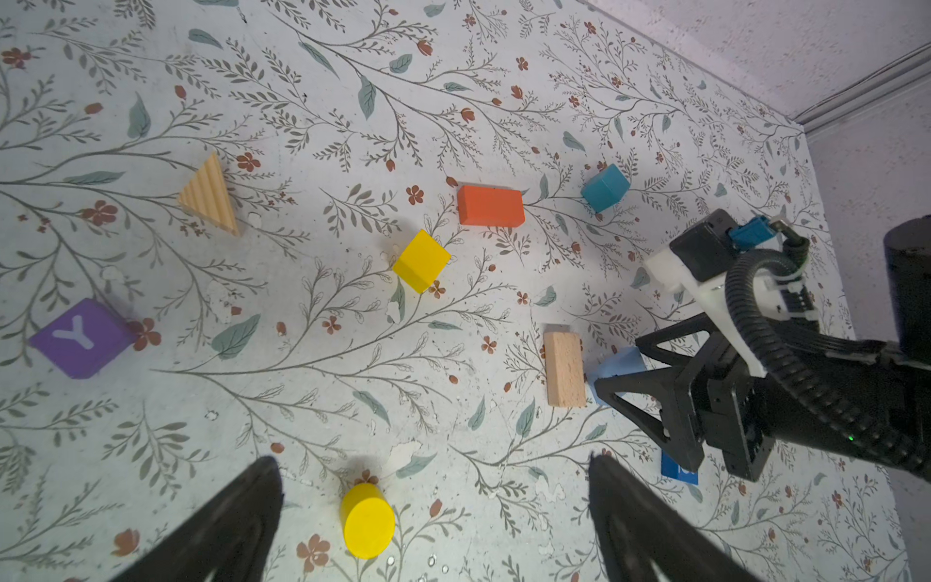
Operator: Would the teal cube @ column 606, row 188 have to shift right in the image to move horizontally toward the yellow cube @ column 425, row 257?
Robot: No
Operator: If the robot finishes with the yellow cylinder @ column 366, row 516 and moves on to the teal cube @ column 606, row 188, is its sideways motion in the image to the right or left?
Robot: Right
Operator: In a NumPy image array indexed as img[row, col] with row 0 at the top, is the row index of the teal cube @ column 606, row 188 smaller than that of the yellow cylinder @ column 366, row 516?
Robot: Yes
